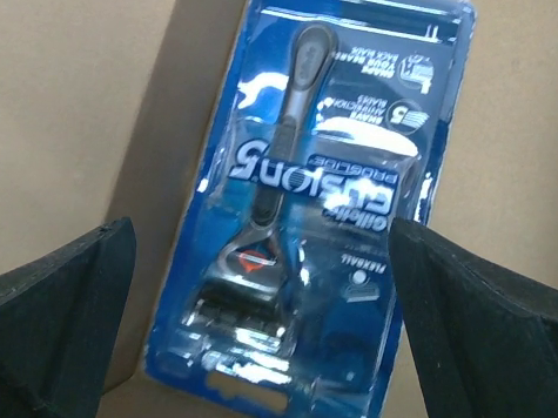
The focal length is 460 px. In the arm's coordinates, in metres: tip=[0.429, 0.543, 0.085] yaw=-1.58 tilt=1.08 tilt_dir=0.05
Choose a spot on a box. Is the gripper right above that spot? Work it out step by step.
Box: at (55, 46)
Spot straight below the gripper: (273, 240)
Gap right in the picture ≈ -0.073 m
Gap up in the picture ≈ 0.066 m
Picture right, in the arm's axes = (cos(yaw), sin(yaw)) = (cos(-1.58), sin(-1.58)) = (-0.009, -1.000)
Picture up, in the arm's axes = (-sin(yaw), cos(yaw)) = (1.000, -0.009)
Move = gap right * picture right + gap up * picture up = -0.073 * (-0.009, -1.000) + 0.066 * (1.000, -0.009) = (0.067, 0.072) m
Goal = tip + move = (0.429, 0.543) + (0.067, 0.072) = (0.496, 0.615) m
Length of the move = sqrt(0.067^2 + 0.072^2) = 0.098 m
Lined up (within 0.02 m)? 0.098 >= 0.02, so no
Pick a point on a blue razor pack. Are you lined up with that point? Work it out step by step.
Blue razor pack: at (277, 309)
Spot straight below the gripper: (273, 240)
Gap right in the picture ≈ 0.001 m
Gap up in the picture ≈ -0.028 m
Picture right, in the arm's axes = (cos(yaw), sin(yaw)) = (cos(-1.58), sin(-1.58)) = (-0.009, -1.000)
Picture up, in the arm's axes = (-sin(yaw), cos(yaw)) = (1.000, -0.009)
Move = gap right * picture right + gap up * picture up = 0.001 * (-0.009, -1.000) + (-0.028) * (1.000, -0.009) = (-0.028, -0.001) m
Goal = tip + move = (0.429, 0.543) + (-0.028, -0.001) = (0.401, 0.542) m
Length of the move = sqrt((-0.028)^2 + (-0.001)^2) = 0.028 m
Lined up (within 0.02 m)? 0.028 >= 0.02, so no
